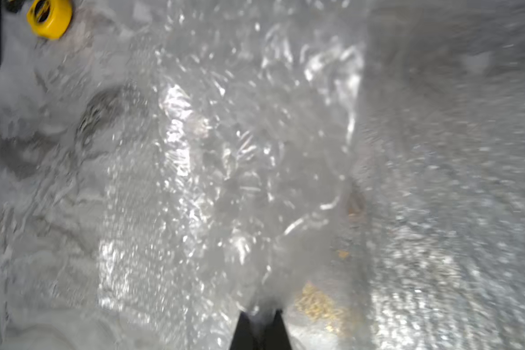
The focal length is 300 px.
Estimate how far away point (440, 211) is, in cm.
24.9
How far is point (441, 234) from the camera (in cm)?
24.8
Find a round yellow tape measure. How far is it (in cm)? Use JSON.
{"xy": [49, 14], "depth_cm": 38.4}
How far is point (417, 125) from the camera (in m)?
0.259
